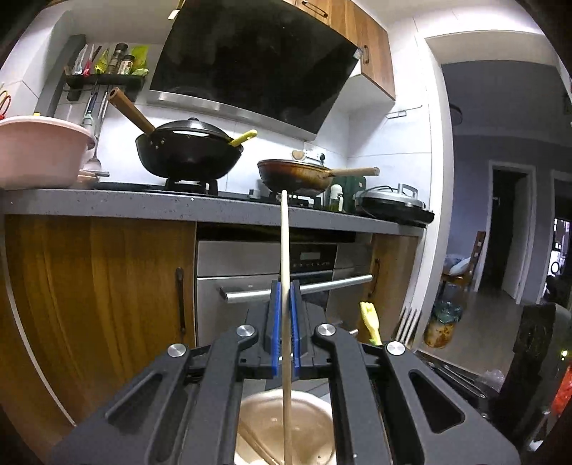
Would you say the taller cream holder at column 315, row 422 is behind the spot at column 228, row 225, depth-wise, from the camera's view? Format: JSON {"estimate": false}
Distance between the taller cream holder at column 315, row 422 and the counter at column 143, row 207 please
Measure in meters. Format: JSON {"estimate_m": 0.375}
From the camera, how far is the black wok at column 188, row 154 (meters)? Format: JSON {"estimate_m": 0.514}
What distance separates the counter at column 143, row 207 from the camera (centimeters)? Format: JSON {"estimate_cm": 31.6}
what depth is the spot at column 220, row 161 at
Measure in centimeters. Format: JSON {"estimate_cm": 60.0}
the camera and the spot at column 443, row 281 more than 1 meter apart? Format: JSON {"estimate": true}
